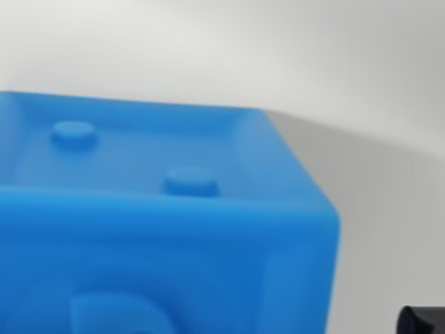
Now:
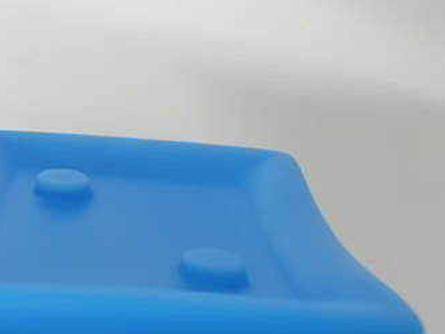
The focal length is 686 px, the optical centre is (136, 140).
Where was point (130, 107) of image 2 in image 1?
out of view
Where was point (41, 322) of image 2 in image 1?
moved
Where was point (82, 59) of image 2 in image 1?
out of view
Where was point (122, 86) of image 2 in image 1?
out of view
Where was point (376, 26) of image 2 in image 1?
out of view
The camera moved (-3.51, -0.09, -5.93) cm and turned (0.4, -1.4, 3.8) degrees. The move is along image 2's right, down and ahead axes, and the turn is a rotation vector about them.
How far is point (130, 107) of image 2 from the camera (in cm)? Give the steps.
In image 1: out of view, so can't triangulate
Depth ≈ 19.6 cm
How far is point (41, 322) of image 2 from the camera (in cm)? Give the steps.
In image 1: it moved, so can't triangulate
Depth ≈ 6.7 cm
